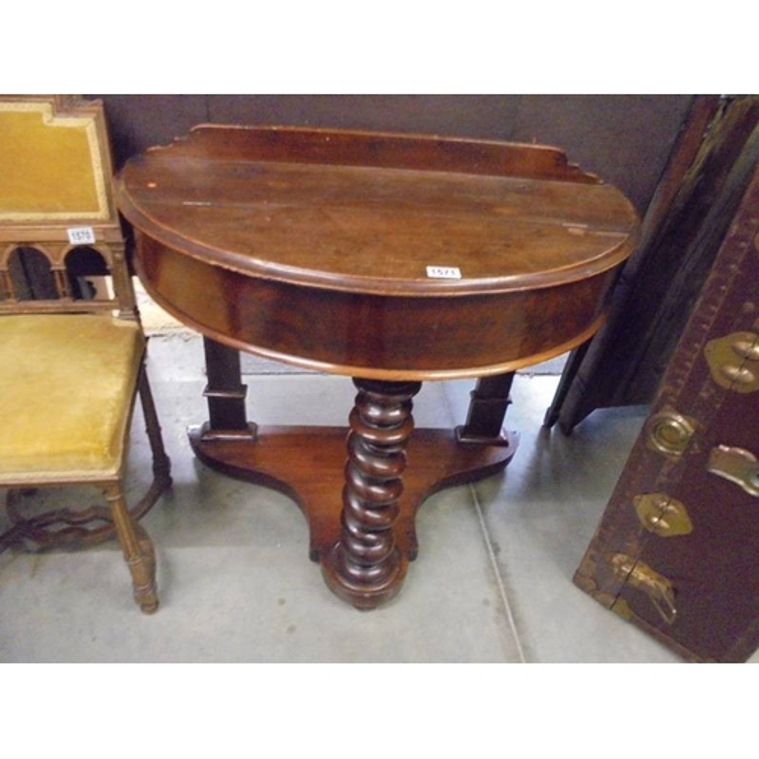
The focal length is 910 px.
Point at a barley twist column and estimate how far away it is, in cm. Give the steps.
Position in the image: (372, 495)
Edge pixels: (360, 607), (384, 383)
Apparent span = √((384 − 360)² + (607 − 383)²) = 225 px
Physical span ≈ 46.3 cm
Distance from the camera = focal length × physical span / apparent span = 910 × 46.3 / 225 = 187.3 cm
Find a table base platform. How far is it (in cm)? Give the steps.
Position in the image: (324, 480)
Edge pixels: (199, 459), (503, 468)
Apparent span = √((503 − 199)² + (468 − 459)²) = 304 px
Physical span ≈ 76.7 cm
Distance from the camera = focal length × physical span / apparent span = 910 × 76.7 / 304 = 229.6 cm
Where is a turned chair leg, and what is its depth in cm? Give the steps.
Position in the image: (134, 550)
Edge pixels: (113, 485), (154, 610)
Apparent span = √((154 − 113)² + (610 − 485)²) = 132 px
Physical span ≈ 27.8 cm
Distance from the camera = focal length × physical span / apparent span = 910 × 27.8 / 132 = 191.7 cm
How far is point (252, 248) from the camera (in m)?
1.463
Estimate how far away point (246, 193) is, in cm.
161.7
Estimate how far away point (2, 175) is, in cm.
178.6
